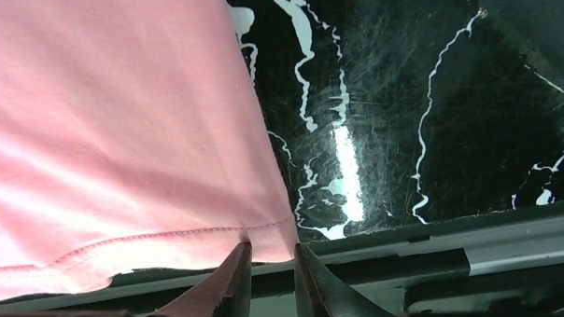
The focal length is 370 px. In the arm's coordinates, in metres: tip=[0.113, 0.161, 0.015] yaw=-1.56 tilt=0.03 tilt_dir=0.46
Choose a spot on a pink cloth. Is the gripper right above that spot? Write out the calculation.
Pink cloth: at (124, 157)
Where the gripper would land: (272, 250)
Error right in the picture ≈ -0.045 m
Error up in the picture ≈ 0.049 m
Picture right, in the arm's axes = (cos(yaw), sin(yaw)) = (cos(-1.56), sin(-1.56)) = (0.011, -1.000)
Picture up, in the arm's axes = (-sin(yaw), cos(yaw)) = (1.000, 0.011)
Move = error right × picture right + error up × picture up = -0.045 × (0.011, -1.000) + 0.049 × (1.000, 0.011) = (0.049, 0.046) m
Target = tip + move = (0.113, 0.161) + (0.049, 0.046) = (0.162, 0.207) m
Distance to move = √(0.049² + 0.046²) = 0.067 m
Lined up (within 0.02 m)? 0.067 ≥ 0.02, so no
